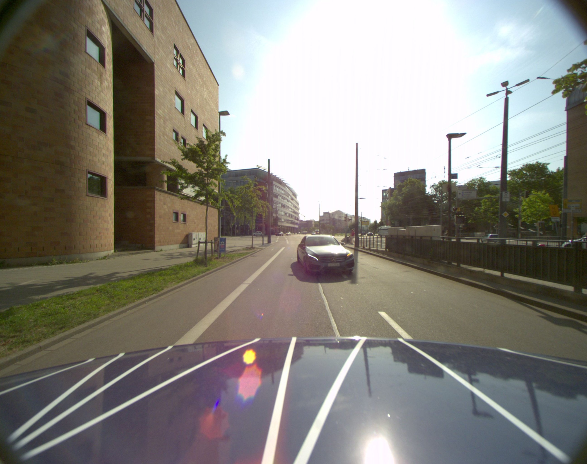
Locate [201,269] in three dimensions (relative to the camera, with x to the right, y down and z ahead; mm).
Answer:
(-4105, 1552, 9067)

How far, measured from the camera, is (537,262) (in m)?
4.42

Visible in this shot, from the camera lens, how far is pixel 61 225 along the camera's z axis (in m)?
8.75

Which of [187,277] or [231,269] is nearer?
[187,277]

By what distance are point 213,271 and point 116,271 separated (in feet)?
12.0

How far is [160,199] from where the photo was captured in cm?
1489

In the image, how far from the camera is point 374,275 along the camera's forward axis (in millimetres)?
7783

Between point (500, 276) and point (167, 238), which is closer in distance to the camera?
point (500, 276)

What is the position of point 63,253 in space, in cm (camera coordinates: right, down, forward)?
(-986, 81, 878)

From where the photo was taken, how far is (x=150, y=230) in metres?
14.2

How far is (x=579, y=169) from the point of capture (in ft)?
93.3

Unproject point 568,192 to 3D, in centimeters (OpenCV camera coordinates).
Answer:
(3930, -606, 2954)

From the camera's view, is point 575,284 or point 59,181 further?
point 59,181

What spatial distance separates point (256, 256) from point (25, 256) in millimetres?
10283

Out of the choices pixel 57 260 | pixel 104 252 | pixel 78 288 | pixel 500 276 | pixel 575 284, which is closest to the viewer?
pixel 575 284

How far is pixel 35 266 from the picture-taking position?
26.6ft

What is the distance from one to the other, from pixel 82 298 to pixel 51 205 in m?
6.53

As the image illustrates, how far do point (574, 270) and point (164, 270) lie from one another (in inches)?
466

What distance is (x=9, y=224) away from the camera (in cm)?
765

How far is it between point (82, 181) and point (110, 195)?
6.03ft

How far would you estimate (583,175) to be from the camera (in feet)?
91.8

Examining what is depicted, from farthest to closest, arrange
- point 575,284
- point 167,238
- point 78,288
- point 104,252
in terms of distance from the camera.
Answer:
1. point 167,238
2. point 104,252
3. point 78,288
4. point 575,284

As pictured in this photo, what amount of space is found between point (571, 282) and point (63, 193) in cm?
1608
